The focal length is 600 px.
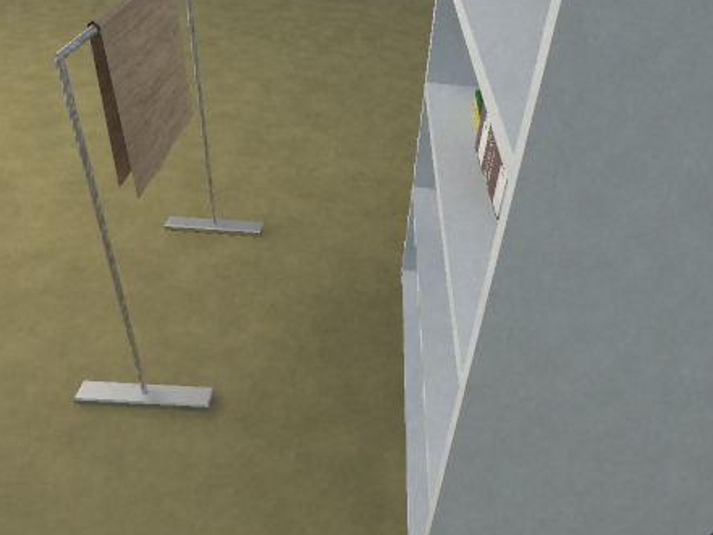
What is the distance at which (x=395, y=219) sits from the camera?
1095 mm

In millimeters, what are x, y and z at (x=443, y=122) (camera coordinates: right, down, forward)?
(100, -166, 673)

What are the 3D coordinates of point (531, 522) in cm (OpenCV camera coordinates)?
(13.7, 20.0, 46.1)

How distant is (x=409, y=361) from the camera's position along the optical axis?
31.65 inches

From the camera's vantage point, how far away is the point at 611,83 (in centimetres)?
24.2

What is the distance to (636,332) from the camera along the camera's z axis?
0.33m

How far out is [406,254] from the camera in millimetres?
937

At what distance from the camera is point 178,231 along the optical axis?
103.0 centimetres

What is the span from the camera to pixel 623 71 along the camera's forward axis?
239 mm

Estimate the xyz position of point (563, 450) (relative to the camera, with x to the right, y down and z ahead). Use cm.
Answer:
(14.2, 12.5, 40.1)

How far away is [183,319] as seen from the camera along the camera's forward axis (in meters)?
0.87

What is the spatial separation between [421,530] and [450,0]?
59.6 centimetres

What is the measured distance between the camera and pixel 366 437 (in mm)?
723
